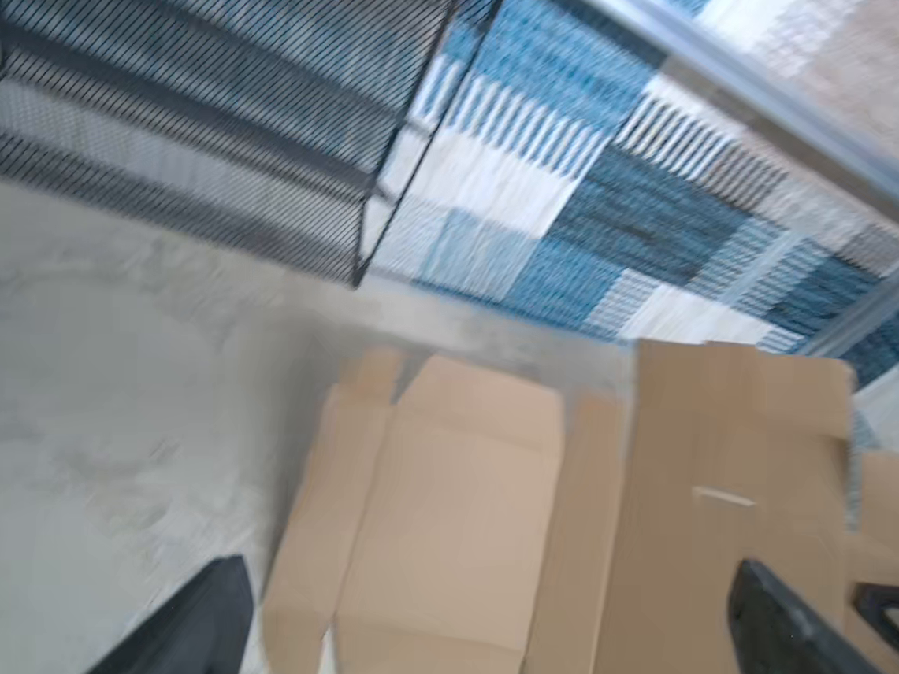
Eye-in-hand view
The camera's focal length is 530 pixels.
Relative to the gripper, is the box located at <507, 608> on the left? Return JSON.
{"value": false}

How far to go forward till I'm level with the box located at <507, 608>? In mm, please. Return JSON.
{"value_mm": 175}

